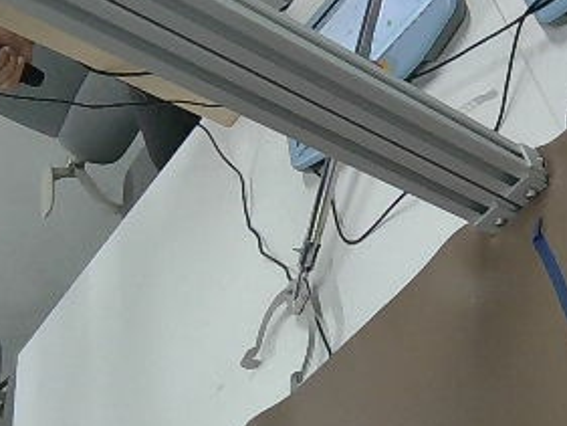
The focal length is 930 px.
- Which has more distance from the camera: the surface at (x=126, y=243) or the surface at (x=503, y=3)?
- the surface at (x=126, y=243)
- Which has more distance from the camera: the surface at (x=342, y=213) or the surface at (x=227, y=152)?
- the surface at (x=227, y=152)
- Which has more distance from the camera: the surface at (x=313, y=309) or the surface at (x=307, y=39)?
- the surface at (x=313, y=309)
